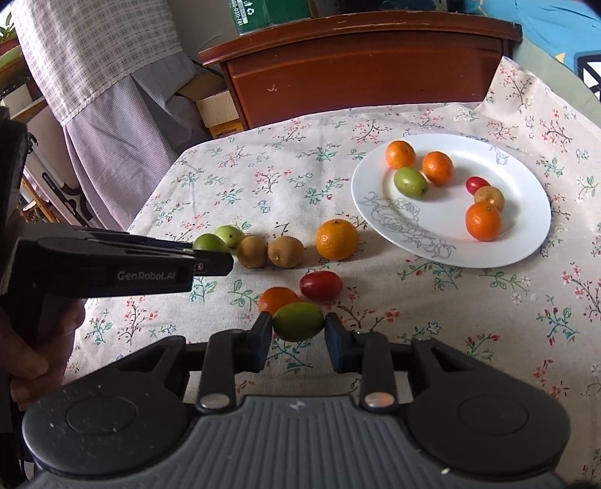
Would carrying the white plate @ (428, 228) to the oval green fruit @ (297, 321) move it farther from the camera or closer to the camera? closer
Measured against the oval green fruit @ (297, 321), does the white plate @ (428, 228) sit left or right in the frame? right
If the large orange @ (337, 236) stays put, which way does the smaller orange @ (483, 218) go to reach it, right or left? left
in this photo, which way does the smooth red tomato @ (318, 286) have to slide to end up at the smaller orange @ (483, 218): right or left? right
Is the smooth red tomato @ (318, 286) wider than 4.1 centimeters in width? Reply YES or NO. NO
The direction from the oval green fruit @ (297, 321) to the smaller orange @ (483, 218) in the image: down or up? up
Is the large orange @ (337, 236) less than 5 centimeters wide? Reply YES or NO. YES
